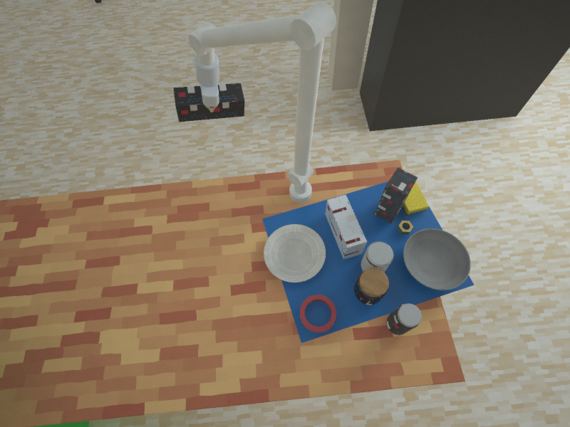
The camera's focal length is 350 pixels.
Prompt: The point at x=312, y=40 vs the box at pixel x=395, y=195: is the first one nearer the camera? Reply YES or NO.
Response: YES

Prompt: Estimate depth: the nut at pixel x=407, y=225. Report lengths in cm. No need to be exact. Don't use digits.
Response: One hundred eleven centimetres

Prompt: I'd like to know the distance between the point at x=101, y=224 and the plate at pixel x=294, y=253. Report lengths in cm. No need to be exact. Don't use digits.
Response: Sixty-five centimetres

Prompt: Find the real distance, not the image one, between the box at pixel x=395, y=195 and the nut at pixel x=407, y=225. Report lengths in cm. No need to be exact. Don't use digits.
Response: Seventeen centimetres

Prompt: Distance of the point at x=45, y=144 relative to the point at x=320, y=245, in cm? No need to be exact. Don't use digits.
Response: One hundred ninety-five centimetres

